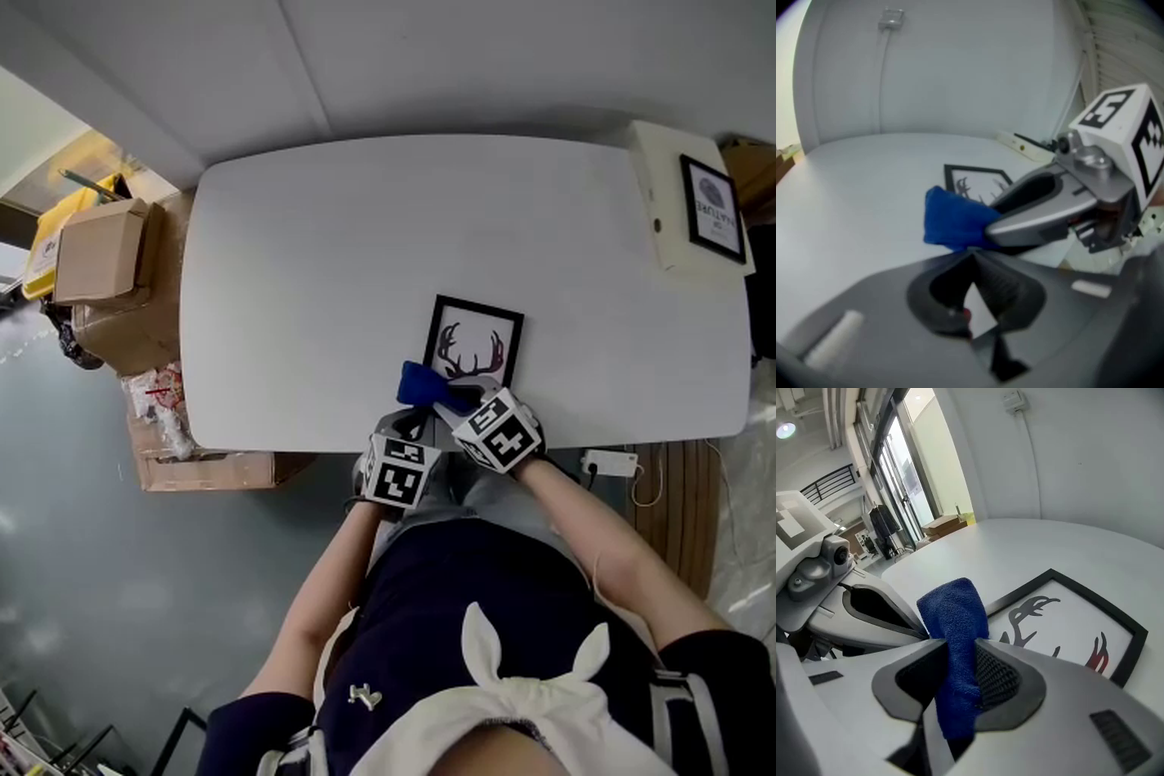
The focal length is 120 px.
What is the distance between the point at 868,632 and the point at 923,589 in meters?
0.168

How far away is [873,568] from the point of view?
9.974ft

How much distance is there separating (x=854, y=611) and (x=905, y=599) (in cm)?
15.6

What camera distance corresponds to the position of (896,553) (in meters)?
3.015

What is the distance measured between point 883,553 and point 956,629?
12.602ft

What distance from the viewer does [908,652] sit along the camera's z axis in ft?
0.235

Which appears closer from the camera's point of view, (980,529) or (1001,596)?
(1001,596)

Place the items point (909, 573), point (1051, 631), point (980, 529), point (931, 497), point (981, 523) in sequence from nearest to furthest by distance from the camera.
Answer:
point (1051, 631) < point (909, 573) < point (980, 529) < point (981, 523) < point (931, 497)

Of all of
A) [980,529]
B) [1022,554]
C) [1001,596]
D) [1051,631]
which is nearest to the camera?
[1051,631]

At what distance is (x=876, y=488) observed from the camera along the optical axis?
217.1 cm

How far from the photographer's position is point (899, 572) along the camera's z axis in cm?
35.5

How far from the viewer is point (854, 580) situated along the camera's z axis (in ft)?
0.315

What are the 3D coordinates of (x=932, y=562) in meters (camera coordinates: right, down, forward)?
(-0.106, -0.055, 0.336)

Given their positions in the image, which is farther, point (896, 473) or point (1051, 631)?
point (896, 473)

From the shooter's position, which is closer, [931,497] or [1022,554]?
[1022,554]

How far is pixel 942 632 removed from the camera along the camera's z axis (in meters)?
0.109

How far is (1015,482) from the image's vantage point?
421 millimetres

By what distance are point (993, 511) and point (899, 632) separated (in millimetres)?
672

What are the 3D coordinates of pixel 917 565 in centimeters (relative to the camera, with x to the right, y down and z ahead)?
(-16.0, -4.9, 35.2)

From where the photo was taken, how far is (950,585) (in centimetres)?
12.8

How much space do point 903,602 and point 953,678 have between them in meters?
0.092

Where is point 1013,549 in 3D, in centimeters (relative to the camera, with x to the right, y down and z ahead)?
(10.1, -7.4, 27.0)

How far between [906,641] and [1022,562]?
0.216m
